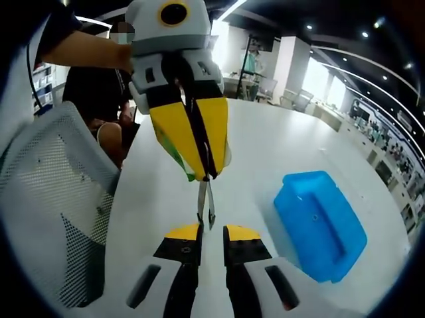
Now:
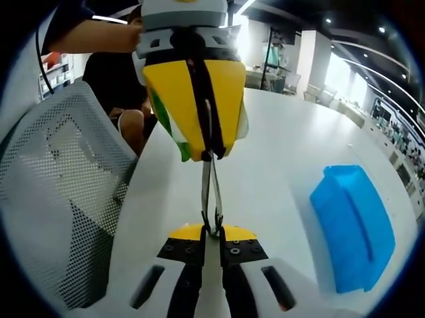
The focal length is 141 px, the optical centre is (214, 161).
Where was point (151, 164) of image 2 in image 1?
[131, 178]
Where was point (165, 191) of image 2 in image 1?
[145, 201]
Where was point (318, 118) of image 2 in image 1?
[293, 125]
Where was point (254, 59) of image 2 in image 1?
[231, 66]
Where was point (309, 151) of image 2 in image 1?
[276, 159]
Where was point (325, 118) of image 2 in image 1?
[299, 125]
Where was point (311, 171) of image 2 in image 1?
[276, 178]
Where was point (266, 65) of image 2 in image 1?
[243, 71]
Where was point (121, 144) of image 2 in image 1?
[104, 160]
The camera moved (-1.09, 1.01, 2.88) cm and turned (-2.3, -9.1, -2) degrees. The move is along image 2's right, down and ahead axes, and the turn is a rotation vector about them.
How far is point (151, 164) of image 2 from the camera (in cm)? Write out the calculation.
In image 1: (131, 178)
Lens distortion: too large to triangulate
Depth by eye ≈ 19.1 cm
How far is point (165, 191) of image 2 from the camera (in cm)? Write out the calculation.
In image 1: (145, 201)
Lens distortion: too large to triangulate
Depth by eye ≈ 16.0 cm
